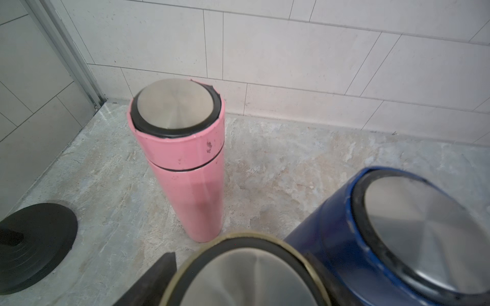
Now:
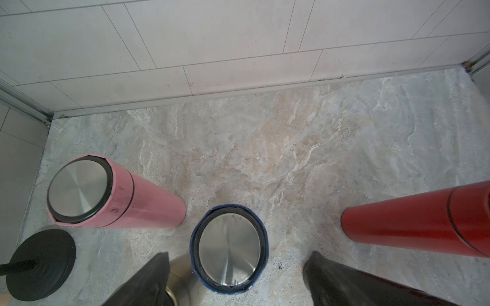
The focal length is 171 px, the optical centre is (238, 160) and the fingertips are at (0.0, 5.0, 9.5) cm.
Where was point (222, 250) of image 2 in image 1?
[409, 224]
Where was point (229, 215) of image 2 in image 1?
[404, 179]
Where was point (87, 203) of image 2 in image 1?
[184, 120]
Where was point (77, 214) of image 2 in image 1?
[169, 126]
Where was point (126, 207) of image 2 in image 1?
[214, 155]
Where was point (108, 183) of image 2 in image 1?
[214, 110]
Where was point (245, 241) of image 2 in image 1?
[450, 221]
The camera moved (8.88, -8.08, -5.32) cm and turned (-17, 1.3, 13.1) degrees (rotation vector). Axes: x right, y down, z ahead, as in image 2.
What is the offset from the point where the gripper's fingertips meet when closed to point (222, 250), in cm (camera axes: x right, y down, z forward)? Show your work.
Match in image 1: (409, 224)
Lens distortion: small
With the camera's turn undone = (409, 224) rotated by (17, -1.3, -13.1) degrees = (400, 133)
Shift in x = 400 − 222 = 178 px
Pixels from centre = 400 − 238 = 162 px
Depth = (focal length × move right − pixels from centre × move ahead) ÷ shift = (171 × 8.88 − 162 × (-5.32)) ÷ 178 = (1518.48 − (-861.84)) ÷ 178 = 2380.32 ÷ 178 = 13.4 cm
Right of the camera ≈ -1.2 cm
Down from the camera ≈ 6.6 cm
Offset = (right, down, depth) − fingertips = (-1.2, 6.6, 13.4) − (0.0, 5.0, 9.5) = (-1.2, 1.6, 3.9) cm
Would the fingertips close on that exact spot? no
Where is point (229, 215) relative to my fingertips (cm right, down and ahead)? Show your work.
Match in image 1: (404, 179)
Lens distortion: small
With the camera's turn undone = (404, 179) rotated by (17, -1.3, -13.1) degrees = (398, 89)
Shift in x = 398 − 229 = 169 px
Pixels from centre = 398 − 238 = 160 px
Depth = (focal length × move right − pixels from centre × move ahead) ÷ shift = (171 × 8.88 − 160 × (-5.32)) ÷ 169 = (1518.48 − (-851.2)) ÷ 169 = 2369.68 ÷ 169 = 14.0 cm
Right of the camera ≈ -0.7 cm
Down from the camera ≈ 4.2 cm
Offset = (right, down, depth) − fingertips = (-0.7, 4.2, 14.0) − (0.0, 5.0, 9.5) = (-0.7, -0.8, 4.5) cm
Would the fingertips close on that exact spot? no
